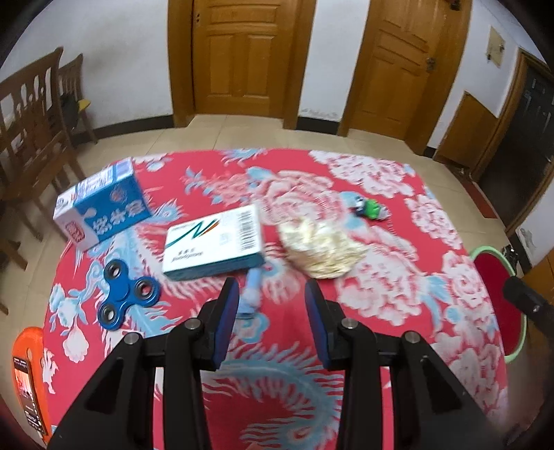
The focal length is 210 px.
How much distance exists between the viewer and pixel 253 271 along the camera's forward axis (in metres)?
0.17

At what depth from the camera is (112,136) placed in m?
1.41

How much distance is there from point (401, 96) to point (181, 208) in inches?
85.42

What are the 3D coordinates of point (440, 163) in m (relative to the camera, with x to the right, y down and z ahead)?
(1.805, -0.715, 1.722)

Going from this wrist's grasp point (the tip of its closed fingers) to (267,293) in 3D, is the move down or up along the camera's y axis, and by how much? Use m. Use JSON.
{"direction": "down", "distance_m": 0.021}

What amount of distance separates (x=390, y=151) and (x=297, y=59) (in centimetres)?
111.5

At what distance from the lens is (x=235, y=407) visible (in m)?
0.12

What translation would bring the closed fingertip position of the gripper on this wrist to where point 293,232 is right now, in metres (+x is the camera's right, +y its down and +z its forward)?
(0.016, -0.032, 0.044)

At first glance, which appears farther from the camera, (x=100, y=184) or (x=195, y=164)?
(x=195, y=164)

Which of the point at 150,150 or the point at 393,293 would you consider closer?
the point at 393,293

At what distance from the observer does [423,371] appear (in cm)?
4.8

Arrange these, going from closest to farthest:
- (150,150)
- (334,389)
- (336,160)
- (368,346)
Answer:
(368,346), (334,389), (336,160), (150,150)

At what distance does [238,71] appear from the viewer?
135.7 centimetres

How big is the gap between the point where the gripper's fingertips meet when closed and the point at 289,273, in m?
0.07

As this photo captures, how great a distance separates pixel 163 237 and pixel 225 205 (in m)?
0.08

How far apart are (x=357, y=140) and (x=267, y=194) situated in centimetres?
172.1

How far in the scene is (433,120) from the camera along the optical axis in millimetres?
1389

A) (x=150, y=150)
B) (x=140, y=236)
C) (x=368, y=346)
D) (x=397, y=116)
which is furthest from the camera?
(x=397, y=116)

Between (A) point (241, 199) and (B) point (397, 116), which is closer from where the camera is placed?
(A) point (241, 199)

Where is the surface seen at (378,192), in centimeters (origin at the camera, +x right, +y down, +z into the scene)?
(15.4, -5.3, 28.5)

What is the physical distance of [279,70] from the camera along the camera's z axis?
1.33 m

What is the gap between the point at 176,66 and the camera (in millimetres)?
1092

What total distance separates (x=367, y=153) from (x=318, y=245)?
1.62 metres

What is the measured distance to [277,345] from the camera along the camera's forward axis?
5.95 inches

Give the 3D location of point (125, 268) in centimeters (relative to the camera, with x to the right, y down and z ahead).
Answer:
(-14.6, 3.8, 16.9)

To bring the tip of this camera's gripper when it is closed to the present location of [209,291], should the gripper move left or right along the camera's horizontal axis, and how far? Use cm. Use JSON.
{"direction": "left", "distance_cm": 5.6}

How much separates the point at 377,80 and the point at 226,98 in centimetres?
133.6
